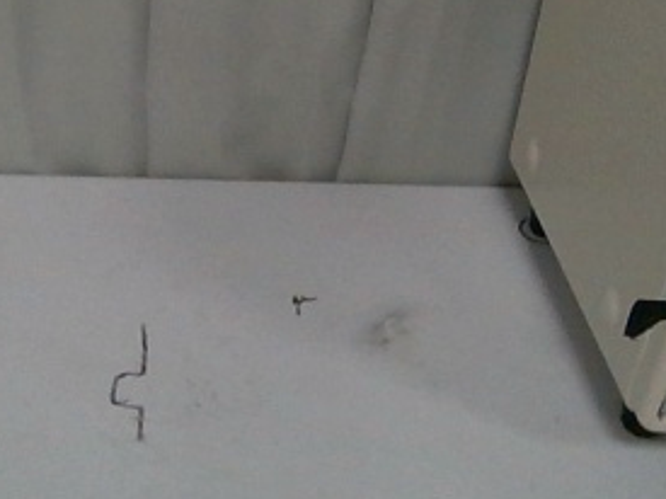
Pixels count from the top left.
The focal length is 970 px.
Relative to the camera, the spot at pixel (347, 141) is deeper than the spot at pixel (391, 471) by 15 centimetres.
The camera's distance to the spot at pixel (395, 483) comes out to 43 centimetres.
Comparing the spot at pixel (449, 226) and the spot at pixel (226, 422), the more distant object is the spot at pixel (449, 226).
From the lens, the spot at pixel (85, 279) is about 51 centimetres away.
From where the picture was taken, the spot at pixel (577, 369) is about 49 centimetres away.
